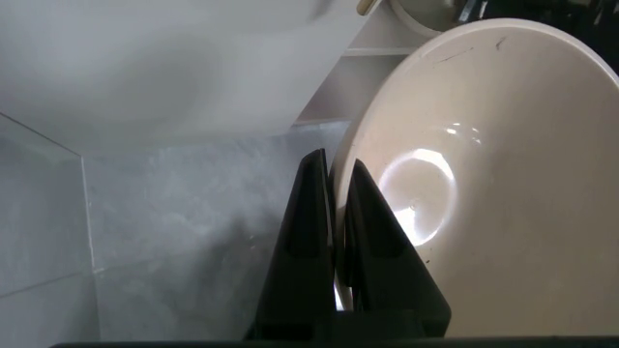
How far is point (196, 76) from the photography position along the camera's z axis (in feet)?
1.115

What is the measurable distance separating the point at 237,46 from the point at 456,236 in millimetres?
249

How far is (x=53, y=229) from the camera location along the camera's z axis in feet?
1.693

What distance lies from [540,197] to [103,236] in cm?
73.8

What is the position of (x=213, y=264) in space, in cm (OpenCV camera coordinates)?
(-21.4, 19.7, 71.1)

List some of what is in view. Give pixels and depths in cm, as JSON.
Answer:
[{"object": "large bowl", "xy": [484, 145], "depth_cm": 16.2}]

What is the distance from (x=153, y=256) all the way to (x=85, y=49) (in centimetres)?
52.7

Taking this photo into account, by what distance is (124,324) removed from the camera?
64.6cm

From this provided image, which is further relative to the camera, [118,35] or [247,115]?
[247,115]

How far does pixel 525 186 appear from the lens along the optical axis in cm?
16.1

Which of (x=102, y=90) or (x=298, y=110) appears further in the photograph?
(x=298, y=110)

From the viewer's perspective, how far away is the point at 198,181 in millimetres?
718

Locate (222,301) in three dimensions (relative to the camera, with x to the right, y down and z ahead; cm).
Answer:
(-19.4, 28.4, 71.8)

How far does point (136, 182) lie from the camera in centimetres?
67.9

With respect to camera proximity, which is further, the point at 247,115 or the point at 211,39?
the point at 247,115

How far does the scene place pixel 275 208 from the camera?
76.5 cm

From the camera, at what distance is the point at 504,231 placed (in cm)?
16.4

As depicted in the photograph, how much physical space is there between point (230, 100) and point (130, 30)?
195mm
